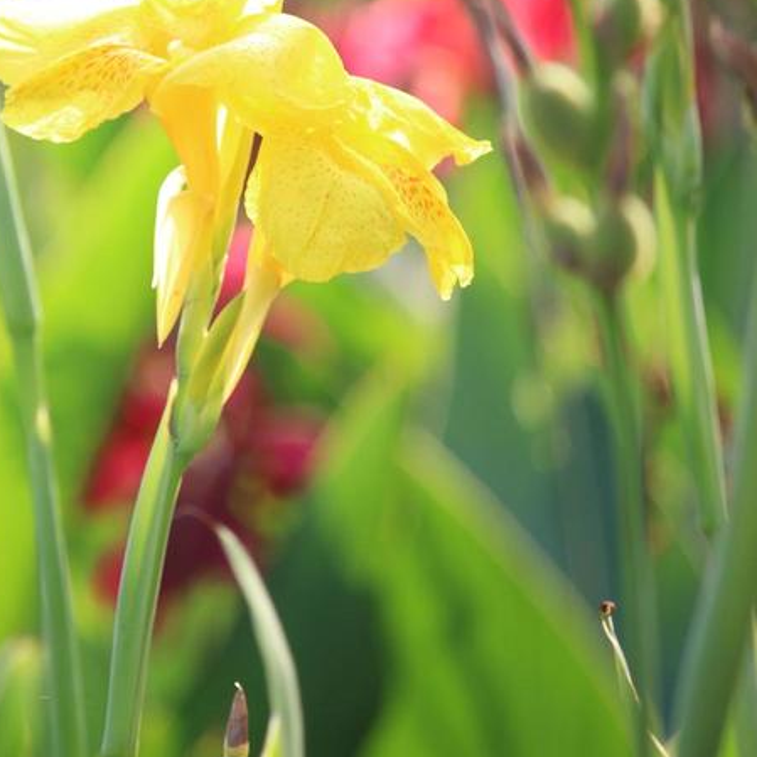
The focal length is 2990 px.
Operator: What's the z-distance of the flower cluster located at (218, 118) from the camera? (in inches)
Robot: 24.1 in
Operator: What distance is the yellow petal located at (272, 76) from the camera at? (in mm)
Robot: 565 mm
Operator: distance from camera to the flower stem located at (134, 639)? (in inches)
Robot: 23.2 in
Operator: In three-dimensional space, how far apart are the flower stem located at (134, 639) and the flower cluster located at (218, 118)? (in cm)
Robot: 10.7 cm
